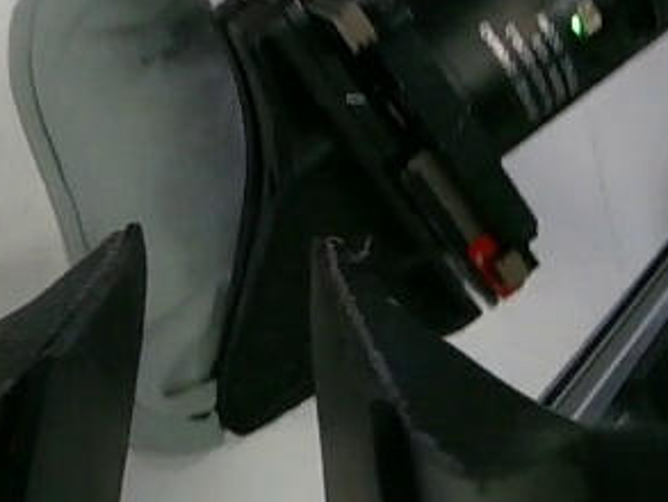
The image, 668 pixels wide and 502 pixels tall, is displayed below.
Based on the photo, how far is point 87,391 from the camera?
0.338 feet

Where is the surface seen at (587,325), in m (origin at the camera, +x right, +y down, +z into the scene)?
(0.118, 0.033, 0.434)

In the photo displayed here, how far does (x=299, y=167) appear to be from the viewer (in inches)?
8.67

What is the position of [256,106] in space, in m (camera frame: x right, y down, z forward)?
(-0.019, -0.036, 0.219)

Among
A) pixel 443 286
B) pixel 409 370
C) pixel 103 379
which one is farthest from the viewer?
pixel 443 286

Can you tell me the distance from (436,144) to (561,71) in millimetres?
41

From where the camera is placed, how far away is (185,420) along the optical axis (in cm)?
26.6

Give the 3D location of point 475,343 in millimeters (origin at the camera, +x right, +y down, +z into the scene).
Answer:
(56, 36, 373)

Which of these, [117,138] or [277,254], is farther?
[117,138]

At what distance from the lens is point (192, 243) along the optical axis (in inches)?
11.40

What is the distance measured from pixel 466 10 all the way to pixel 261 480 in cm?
15.3

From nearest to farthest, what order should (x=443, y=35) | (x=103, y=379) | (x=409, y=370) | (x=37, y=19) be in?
(x=409, y=370) < (x=103, y=379) < (x=443, y=35) < (x=37, y=19)

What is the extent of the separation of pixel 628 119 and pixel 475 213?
35.1 cm

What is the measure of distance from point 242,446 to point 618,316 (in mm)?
244

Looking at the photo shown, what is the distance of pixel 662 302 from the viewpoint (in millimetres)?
477

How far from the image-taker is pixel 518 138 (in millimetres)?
236

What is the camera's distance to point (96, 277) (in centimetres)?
11.7

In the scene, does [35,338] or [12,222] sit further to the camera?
[12,222]

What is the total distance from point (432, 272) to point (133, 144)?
0.110 m

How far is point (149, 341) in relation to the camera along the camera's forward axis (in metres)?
0.264

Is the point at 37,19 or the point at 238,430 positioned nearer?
the point at 238,430

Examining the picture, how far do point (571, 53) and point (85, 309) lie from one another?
0.525 ft

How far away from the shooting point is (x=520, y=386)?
1.259 ft
